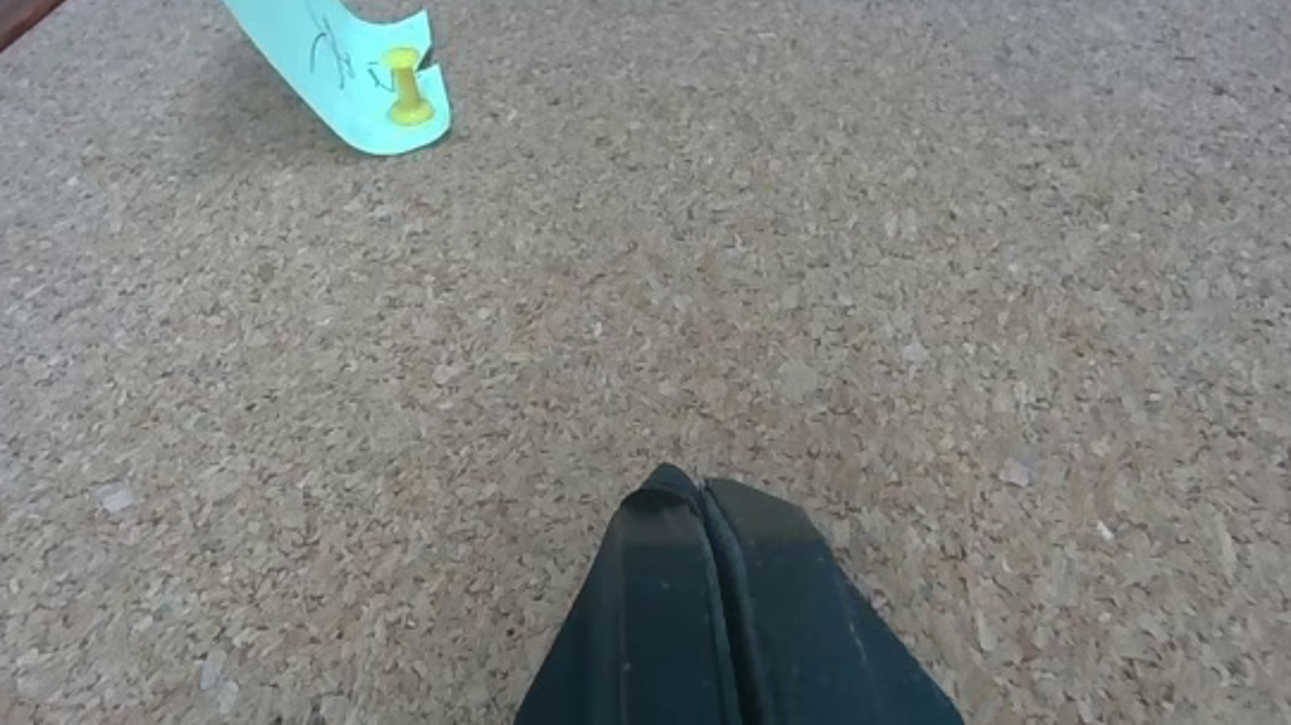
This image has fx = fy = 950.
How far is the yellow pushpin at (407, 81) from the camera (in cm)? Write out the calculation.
Real size ≈ 1.4 cm
Edges: (403, 49), (413, 125)
Apparent size = sqrt((413 - 403)^2 + (125 - 49)^2) = 77 px
Distance from the camera = focal length * real size / apparent size = 950 * 1.4 / 77 = 17.3 cm
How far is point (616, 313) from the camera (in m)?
0.133
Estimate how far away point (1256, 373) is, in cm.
11.8
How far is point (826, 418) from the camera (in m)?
0.118
